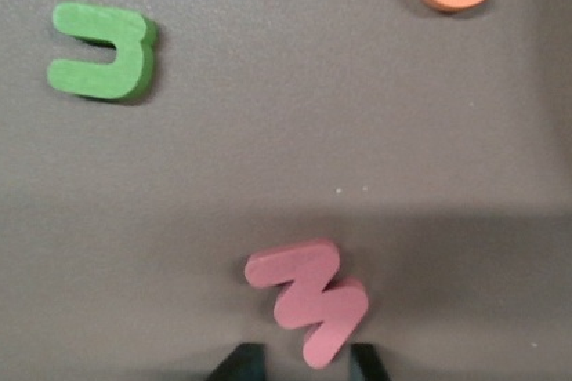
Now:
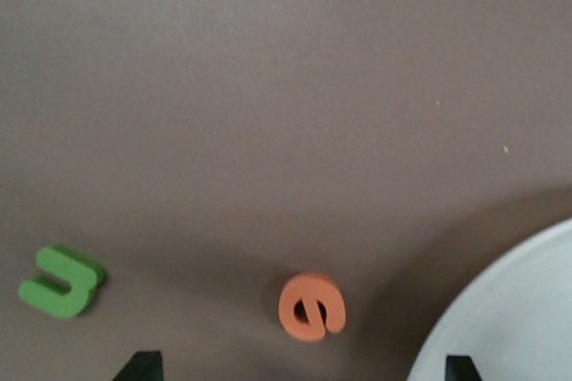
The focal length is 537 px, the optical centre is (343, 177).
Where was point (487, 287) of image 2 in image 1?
out of view
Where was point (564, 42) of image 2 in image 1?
out of view
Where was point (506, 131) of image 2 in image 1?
out of view
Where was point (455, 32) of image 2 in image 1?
out of view
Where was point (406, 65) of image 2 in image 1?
out of view
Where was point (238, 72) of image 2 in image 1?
out of view
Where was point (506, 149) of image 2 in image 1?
out of view
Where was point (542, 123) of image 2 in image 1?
out of view
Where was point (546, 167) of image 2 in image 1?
out of view
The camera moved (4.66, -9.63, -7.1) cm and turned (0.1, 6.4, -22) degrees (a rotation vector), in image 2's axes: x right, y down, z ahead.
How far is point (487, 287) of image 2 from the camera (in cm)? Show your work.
In image 1: out of view, so can't triangulate
Depth by eye ≈ 20.2 cm
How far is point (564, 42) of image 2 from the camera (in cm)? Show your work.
In image 1: out of view, so can't triangulate
Depth by eye ≈ 21.0 cm
